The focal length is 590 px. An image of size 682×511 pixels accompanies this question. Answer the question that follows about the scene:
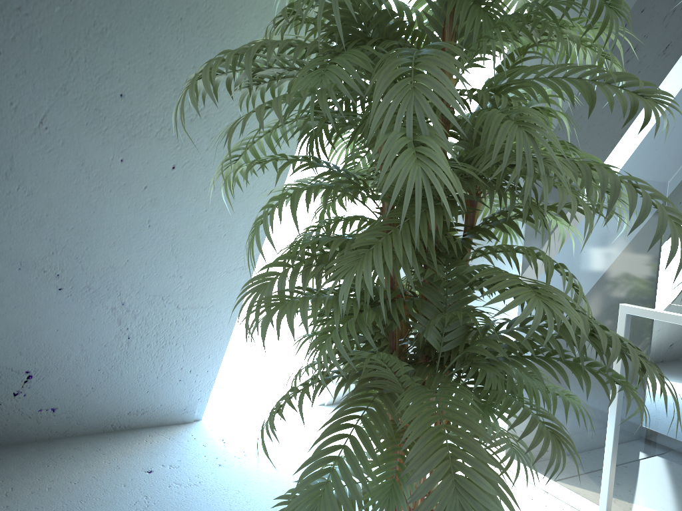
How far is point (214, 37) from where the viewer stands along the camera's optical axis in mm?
1687

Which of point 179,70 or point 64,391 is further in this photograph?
point 64,391

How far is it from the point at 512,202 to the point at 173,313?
169cm

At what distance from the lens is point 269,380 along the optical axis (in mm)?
3569

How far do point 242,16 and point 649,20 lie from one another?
1.45 m

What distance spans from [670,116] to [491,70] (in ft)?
2.07

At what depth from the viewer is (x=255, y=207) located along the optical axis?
2.18 m

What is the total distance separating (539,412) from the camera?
1.06 meters

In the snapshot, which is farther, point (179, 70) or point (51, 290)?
point (51, 290)

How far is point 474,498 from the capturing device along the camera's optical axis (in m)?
0.85

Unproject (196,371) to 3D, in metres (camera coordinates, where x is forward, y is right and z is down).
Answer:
(2.74, -0.67, 0.54)

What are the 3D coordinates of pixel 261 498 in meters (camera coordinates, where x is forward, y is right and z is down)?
(2.27, -0.31, 0.94)

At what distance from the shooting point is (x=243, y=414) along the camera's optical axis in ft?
10.3

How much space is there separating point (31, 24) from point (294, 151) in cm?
87

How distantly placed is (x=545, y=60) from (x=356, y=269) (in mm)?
1565

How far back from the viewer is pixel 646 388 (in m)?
2.09

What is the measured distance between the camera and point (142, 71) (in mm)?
1680

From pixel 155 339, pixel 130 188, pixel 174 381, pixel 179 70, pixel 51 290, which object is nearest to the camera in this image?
pixel 179 70

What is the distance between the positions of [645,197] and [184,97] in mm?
808

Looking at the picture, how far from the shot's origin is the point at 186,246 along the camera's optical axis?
219 centimetres

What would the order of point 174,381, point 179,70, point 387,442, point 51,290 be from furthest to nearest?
point 174,381 → point 51,290 → point 179,70 → point 387,442

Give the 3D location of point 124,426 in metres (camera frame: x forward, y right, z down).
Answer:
(2.83, -1.04, 0.82)

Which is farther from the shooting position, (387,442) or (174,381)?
(174,381)
